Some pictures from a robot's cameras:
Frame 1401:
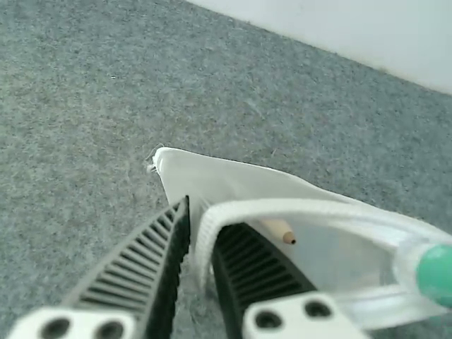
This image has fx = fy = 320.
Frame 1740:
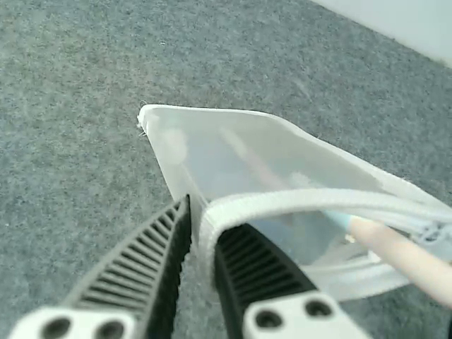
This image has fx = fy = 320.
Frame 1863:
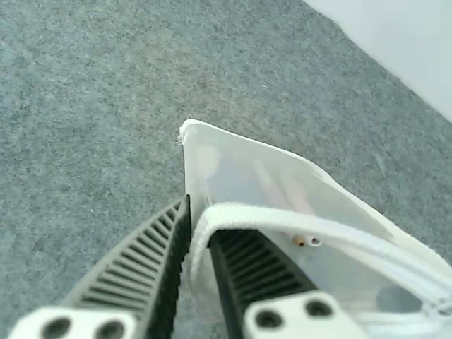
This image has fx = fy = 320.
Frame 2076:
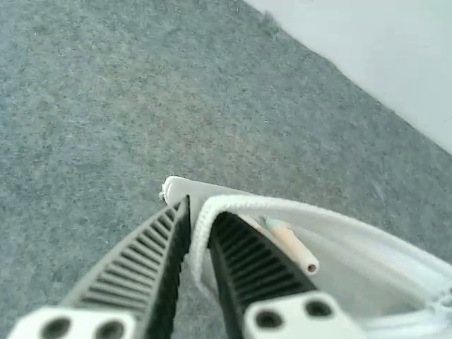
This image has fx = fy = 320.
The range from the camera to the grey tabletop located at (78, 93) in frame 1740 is 12.3 in.
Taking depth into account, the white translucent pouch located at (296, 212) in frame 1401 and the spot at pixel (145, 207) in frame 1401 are 6.7 in apart.
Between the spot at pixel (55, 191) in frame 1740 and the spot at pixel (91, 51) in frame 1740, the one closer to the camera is the spot at pixel (55, 191) in frame 1740.
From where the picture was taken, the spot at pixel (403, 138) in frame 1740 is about 14.5 in away.
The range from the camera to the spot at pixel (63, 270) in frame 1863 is 9.8 in.
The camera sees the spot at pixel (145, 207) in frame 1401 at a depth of 10.5 in.
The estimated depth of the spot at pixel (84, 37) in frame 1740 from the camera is 13.0 in.
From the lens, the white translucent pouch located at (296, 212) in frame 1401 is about 4.9 in away.
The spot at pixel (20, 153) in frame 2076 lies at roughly 12.0 in from the camera.
